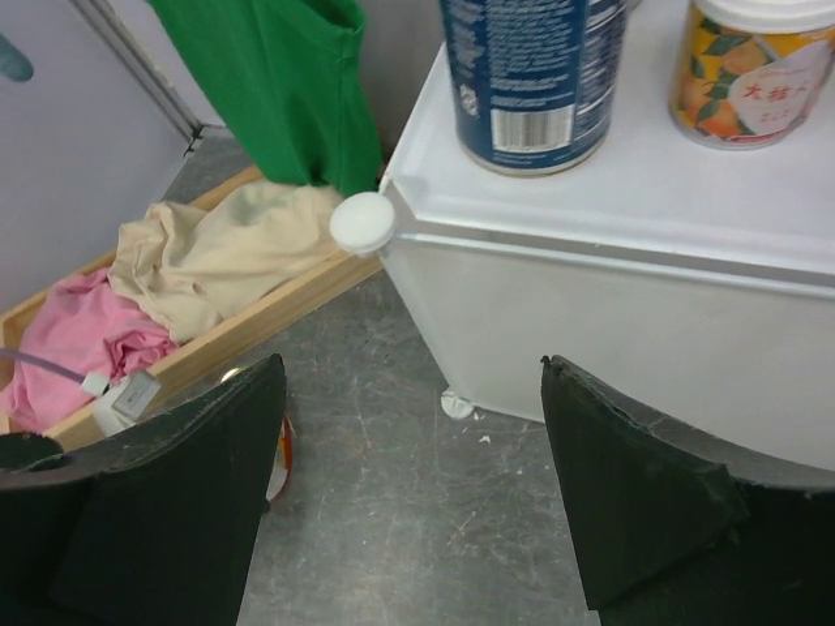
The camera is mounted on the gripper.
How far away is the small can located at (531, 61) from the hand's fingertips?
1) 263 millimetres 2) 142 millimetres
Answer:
2) 142 millimetres
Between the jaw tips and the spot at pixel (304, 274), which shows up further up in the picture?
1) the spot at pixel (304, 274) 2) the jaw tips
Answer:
1) the spot at pixel (304, 274)
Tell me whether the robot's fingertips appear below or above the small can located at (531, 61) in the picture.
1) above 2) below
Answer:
2) below
